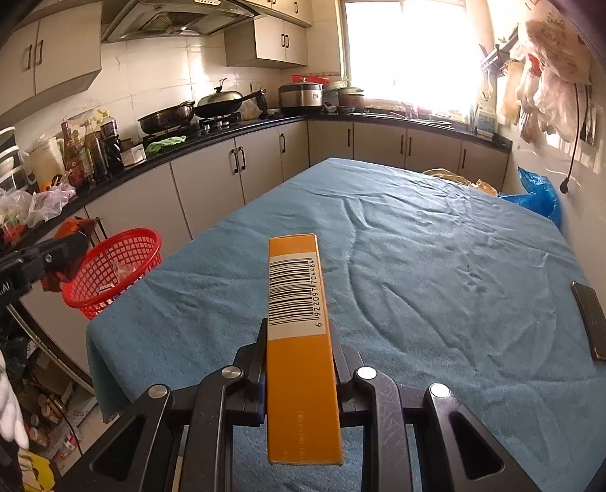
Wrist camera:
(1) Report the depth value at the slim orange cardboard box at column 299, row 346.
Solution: The slim orange cardboard box at column 299, row 346 sits about 0.080 m away.
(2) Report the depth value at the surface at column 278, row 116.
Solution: The surface at column 278, row 116 sits about 1.586 m away.
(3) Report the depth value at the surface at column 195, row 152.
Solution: The surface at column 195, row 152 sits about 0.921 m away.
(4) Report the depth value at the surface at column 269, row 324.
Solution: The surface at column 269, row 324 sits about 0.088 m away.
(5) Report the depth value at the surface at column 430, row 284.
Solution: The surface at column 430, row 284 sits about 0.247 m away.
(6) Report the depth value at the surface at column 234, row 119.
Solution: The surface at column 234, row 119 sits about 1.299 m away.
